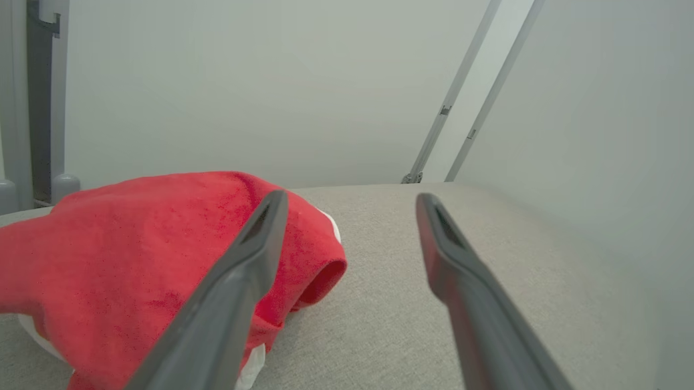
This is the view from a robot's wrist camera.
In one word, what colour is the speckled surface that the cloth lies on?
Grey
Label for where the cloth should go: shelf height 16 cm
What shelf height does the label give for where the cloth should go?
The label gives a shelf height of 16 cm.
Depth check: which is nearer the camera, point (285, 3) or the point near (123, 267)?
The point near (123, 267)
depth of point (630, 342)
(Unit: millimeters) Roughly is fine.
431 millimetres
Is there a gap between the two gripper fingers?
Yes, there is.
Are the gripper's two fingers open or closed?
Open
Which sits in front relative to the camera, point (649, 287) or point (229, 207)?
Point (229, 207)
Relative to the point near (357, 320), how far back does point (624, 89) sit, in millimeters? Roughly is fine.
430 millimetres
